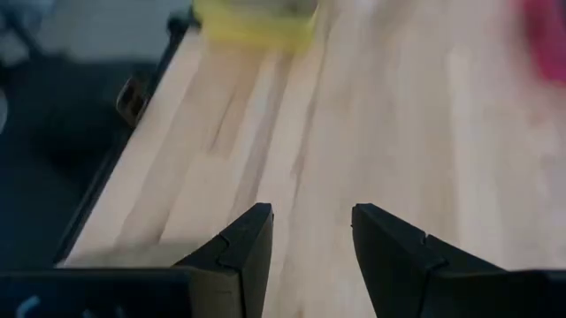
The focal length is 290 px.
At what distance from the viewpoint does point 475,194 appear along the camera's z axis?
0.345 m

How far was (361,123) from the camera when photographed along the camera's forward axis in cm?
39.3

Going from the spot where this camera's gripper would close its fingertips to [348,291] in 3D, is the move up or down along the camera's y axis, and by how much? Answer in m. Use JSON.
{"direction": "down", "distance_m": 0.119}

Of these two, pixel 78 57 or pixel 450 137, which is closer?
pixel 450 137

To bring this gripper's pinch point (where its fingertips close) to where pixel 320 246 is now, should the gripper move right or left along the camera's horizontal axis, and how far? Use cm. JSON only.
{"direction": "right", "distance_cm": 3.0}

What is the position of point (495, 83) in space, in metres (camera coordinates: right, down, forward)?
(0.318, -0.116, 0.424)

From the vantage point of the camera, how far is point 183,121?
39.6 cm

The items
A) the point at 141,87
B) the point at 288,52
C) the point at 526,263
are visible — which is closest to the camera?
the point at 526,263

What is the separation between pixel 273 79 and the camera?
0.429 m

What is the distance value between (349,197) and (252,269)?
0.289 meters

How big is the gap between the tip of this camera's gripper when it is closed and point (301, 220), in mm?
228

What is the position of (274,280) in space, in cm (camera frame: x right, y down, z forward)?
(-1.0, 12.7, 30.2)

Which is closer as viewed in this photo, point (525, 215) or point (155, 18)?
point (525, 215)

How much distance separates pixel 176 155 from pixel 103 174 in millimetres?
93

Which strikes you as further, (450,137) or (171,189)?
(450,137)

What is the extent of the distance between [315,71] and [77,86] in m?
0.360

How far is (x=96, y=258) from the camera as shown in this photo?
12.32 inches

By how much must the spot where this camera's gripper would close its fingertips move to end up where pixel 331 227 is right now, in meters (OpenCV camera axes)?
(0.043, 0.059, 0.218)

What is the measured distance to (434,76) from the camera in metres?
0.431

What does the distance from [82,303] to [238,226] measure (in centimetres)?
4.6

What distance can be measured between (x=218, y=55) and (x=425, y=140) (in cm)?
33.3

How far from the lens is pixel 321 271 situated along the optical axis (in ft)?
1.004

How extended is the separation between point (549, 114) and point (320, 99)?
322 millimetres

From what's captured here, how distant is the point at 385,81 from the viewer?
42.6 centimetres

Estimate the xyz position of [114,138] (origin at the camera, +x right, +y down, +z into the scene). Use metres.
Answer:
(-0.229, -0.030, 0.383)

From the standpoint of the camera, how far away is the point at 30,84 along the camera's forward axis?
1.406ft

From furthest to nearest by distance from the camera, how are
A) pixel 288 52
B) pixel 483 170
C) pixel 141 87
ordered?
pixel 288 52 → pixel 141 87 → pixel 483 170
